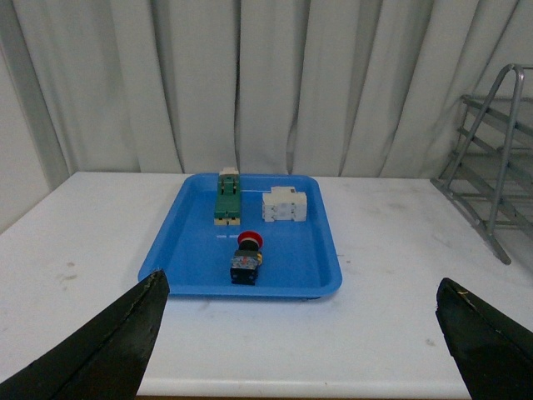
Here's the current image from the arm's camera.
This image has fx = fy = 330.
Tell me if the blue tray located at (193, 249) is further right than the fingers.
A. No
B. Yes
A.
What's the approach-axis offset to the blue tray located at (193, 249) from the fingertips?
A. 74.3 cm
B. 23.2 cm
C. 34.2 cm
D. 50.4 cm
C.
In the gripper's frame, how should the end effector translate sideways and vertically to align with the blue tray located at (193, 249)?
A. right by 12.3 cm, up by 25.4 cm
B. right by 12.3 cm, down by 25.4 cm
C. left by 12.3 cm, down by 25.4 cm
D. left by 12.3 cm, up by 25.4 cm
C.
